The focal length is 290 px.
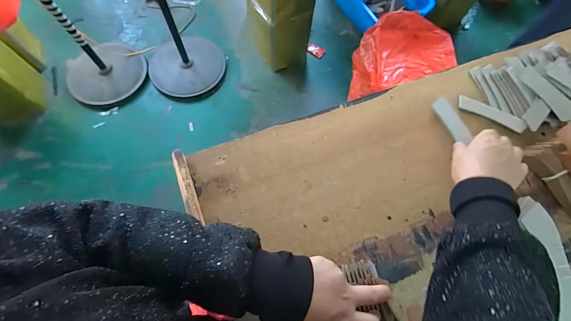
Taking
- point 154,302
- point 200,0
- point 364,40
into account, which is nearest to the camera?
point 154,302

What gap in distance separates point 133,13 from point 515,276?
202.0cm

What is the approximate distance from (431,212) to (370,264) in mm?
131

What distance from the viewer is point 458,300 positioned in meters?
0.278

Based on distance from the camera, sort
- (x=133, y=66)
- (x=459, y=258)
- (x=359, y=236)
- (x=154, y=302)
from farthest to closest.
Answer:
1. (x=133, y=66)
2. (x=359, y=236)
3. (x=459, y=258)
4. (x=154, y=302)

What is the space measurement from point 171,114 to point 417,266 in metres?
1.374

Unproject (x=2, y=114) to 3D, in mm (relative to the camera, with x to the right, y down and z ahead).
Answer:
(-1335, -217, 1364)

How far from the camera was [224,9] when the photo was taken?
5.540 ft

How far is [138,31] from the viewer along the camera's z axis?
1.645 meters

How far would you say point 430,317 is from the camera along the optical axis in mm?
300

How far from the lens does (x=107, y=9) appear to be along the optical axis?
1662 millimetres

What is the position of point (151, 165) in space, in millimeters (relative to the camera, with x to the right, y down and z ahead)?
(-646, 23, 1399)

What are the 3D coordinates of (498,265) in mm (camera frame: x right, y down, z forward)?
(199, 98, 270)

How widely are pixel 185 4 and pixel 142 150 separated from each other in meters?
0.939

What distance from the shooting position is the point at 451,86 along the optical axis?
504 mm

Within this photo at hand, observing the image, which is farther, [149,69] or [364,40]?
[149,69]

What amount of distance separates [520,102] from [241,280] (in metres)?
0.533

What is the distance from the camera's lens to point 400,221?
1.384 ft

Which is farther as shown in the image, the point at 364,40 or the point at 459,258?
the point at 364,40

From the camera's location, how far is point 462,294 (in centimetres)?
27.7

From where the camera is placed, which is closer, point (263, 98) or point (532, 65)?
point (532, 65)

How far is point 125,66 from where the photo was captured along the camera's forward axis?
1.498m

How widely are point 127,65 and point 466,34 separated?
6.261 feet
